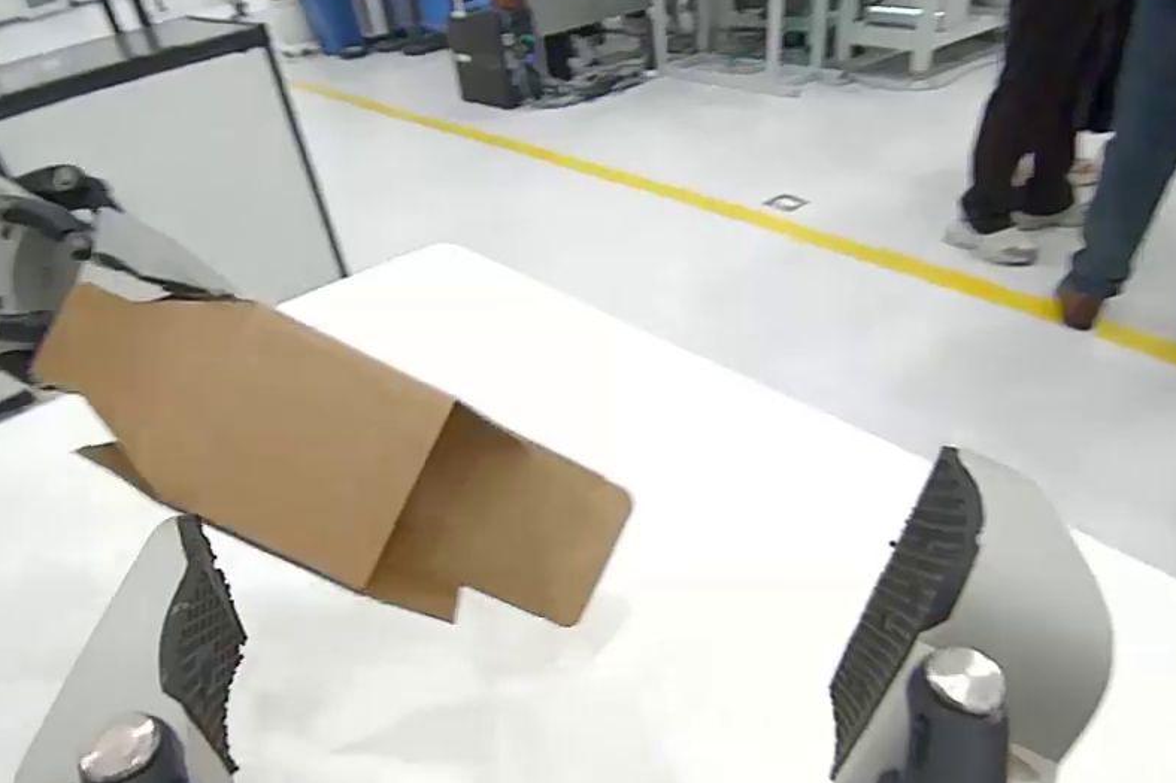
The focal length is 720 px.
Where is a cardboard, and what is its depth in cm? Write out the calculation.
Position in the image: (241, 416)
Edge pixels: (52, 330), (596, 581)
Size in the image = √((596 - 52)² + (581 - 330)²) = 599 px
Physical size ≈ 23.7 cm
Depth = focal length × physical size / size in the image = 720 × 23.7 / 599 = 28.5 cm
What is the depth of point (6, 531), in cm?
55.6
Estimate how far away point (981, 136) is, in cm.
185.0
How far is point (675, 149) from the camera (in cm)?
294.3
